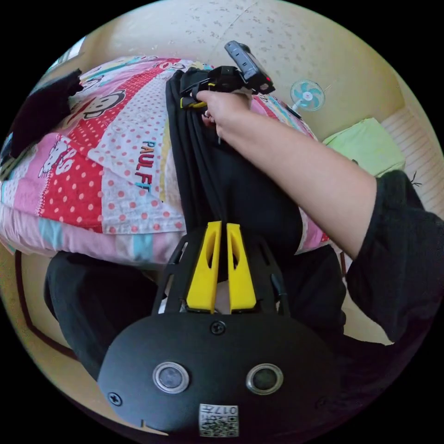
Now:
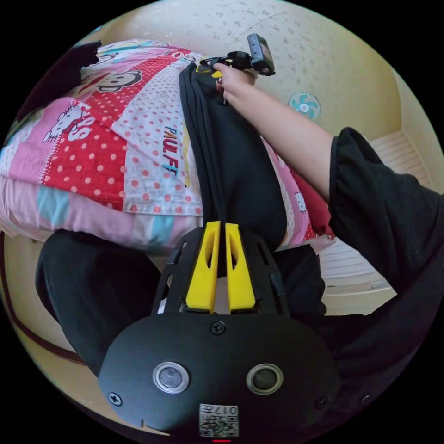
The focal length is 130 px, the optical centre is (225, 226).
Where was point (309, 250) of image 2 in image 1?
[329, 252]
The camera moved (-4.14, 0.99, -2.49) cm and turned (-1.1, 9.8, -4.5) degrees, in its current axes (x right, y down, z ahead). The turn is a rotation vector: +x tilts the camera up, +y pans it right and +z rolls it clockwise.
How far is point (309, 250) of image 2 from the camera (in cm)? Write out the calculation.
Match in image 1: (329, 252)
Lens distortion: too large to triangulate
Depth by eye ≈ 39.6 cm
